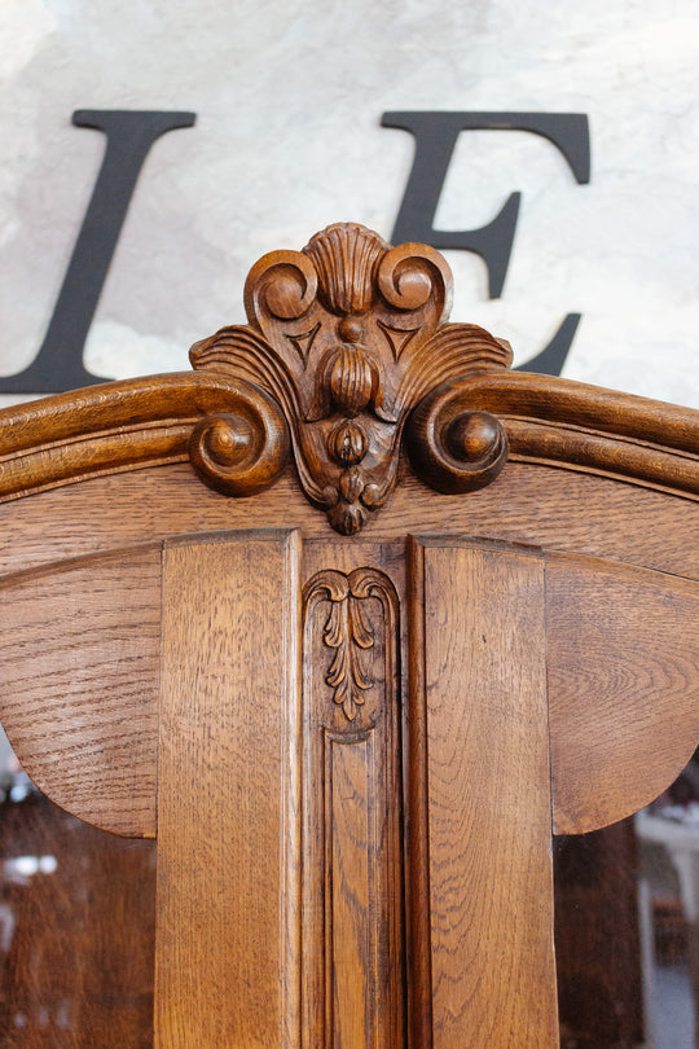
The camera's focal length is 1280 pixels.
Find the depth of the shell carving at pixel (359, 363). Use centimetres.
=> 78.5 centimetres
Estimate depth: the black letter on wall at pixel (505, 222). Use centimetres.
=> 137.5 centimetres
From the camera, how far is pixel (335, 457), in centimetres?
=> 79.3 centimetres
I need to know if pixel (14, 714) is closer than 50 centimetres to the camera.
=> nope
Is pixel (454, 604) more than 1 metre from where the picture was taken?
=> nope
